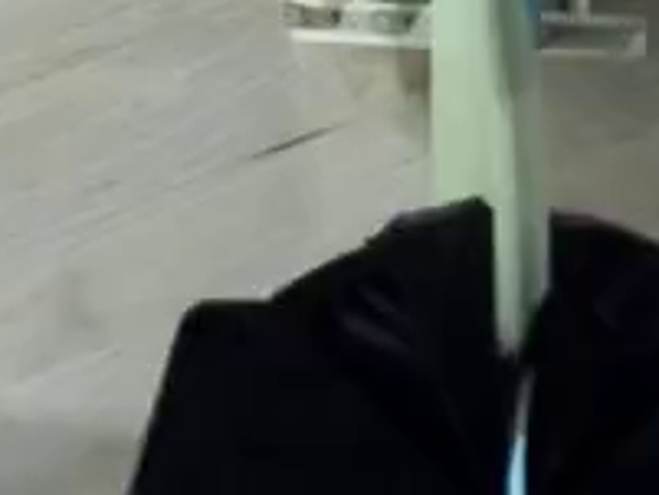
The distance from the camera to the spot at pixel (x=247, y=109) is 18 in.
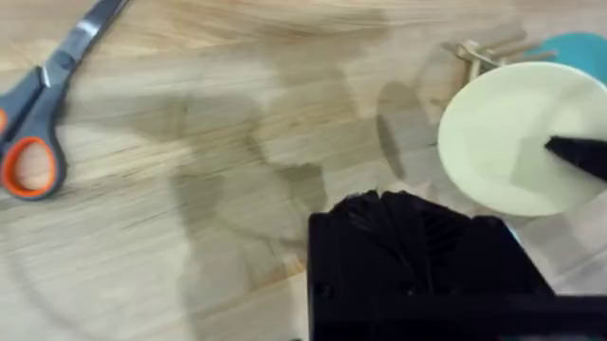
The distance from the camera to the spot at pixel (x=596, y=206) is 20 in.
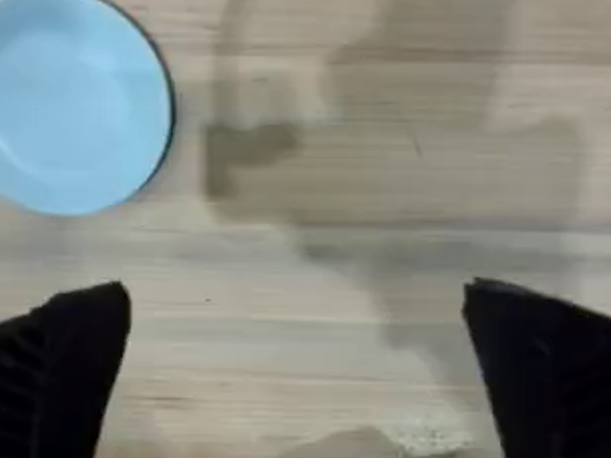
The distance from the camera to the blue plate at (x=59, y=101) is 15 in.
